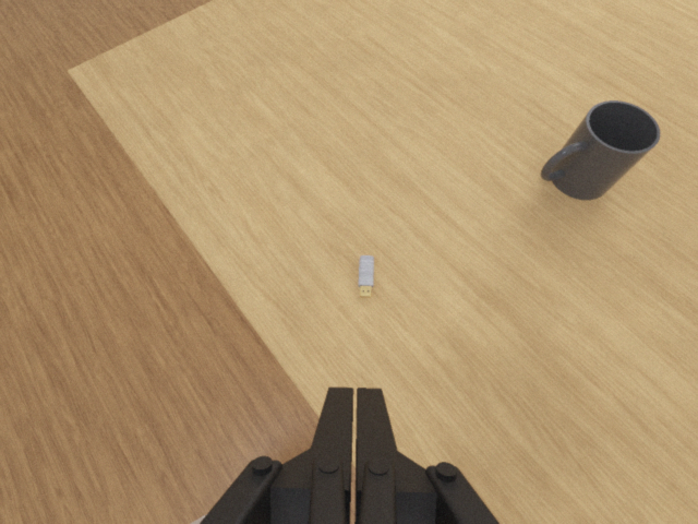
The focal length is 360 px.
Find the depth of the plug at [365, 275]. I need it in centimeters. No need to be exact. 40 centimeters
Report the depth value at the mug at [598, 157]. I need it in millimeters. 386 millimeters
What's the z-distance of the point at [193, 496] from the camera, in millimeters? 981 millimeters
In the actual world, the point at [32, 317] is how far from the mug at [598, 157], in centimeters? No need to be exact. 157 centimeters
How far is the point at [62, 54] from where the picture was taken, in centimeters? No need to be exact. 175 centimeters
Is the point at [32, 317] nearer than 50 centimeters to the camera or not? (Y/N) N
